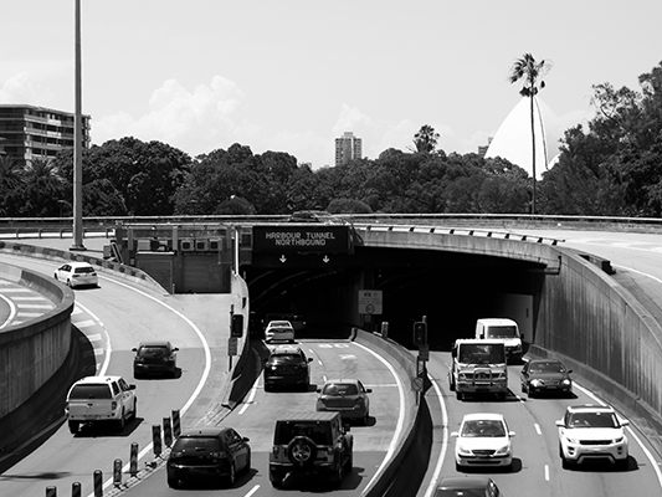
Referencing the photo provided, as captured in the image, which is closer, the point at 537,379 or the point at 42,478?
the point at 42,478

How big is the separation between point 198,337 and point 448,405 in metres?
16.6

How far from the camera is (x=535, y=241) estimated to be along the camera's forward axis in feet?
222

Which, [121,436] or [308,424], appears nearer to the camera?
[308,424]

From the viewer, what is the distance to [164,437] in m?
34.7

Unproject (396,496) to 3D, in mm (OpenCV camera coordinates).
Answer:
(1606, 6046, 27934)

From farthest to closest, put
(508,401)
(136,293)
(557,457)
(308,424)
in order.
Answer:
1. (136,293)
2. (508,401)
3. (557,457)
4. (308,424)

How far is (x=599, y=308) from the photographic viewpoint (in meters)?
49.6

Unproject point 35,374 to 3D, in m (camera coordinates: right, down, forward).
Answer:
(-10.49, 4.48, 40.55)

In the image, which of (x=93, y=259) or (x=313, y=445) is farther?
(x=93, y=259)

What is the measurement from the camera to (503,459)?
3297 centimetres

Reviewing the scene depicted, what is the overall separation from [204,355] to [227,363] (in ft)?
6.73

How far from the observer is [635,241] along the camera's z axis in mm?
71386

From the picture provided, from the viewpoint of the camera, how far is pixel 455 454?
34871 mm

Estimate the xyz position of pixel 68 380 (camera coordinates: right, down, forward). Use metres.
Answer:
(-10.69, 5.40, 46.61)

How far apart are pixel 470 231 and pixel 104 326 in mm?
26313

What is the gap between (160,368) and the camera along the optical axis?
48.0 meters

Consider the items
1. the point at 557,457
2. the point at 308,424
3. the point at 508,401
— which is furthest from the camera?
the point at 508,401

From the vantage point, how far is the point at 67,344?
49.2m

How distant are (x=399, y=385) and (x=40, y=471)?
890 inches

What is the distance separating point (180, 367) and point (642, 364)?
2043 centimetres

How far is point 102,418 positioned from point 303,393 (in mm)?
13736

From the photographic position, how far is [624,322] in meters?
45.0
